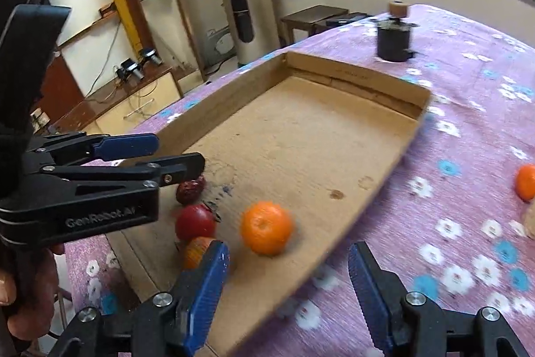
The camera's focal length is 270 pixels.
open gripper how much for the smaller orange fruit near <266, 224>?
35 millimeters
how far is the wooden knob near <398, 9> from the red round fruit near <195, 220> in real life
381 millimeters
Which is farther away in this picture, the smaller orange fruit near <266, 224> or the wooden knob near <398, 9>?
the wooden knob
